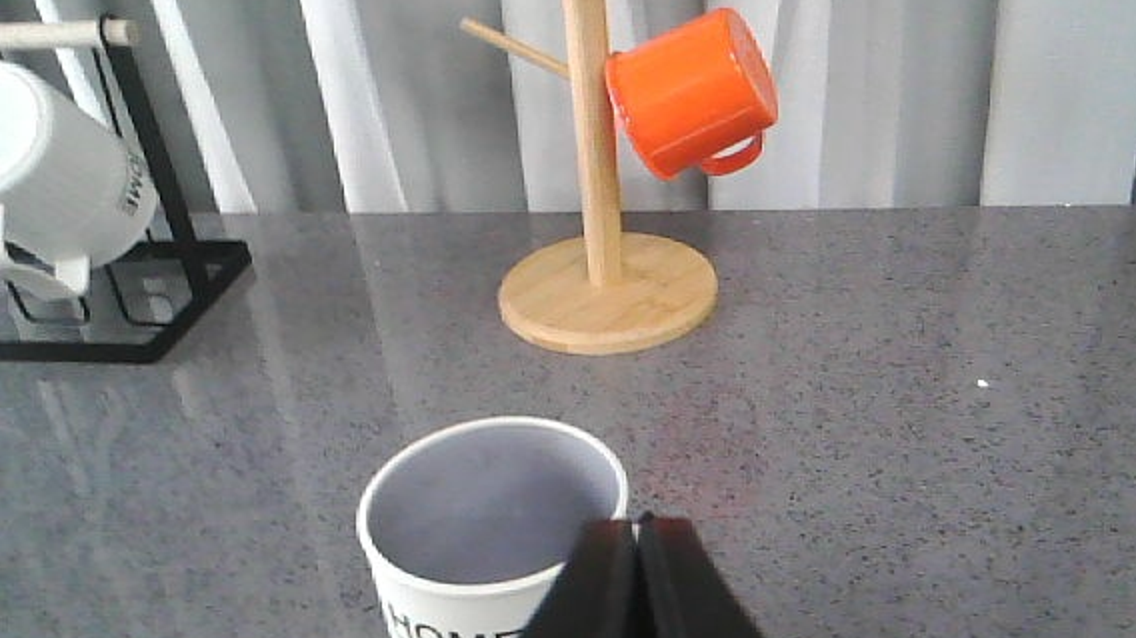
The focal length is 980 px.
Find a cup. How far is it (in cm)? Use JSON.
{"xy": [693, 91], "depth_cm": 49.9}
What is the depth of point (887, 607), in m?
0.38
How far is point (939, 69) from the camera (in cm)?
63.9
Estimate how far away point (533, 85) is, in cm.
67.8
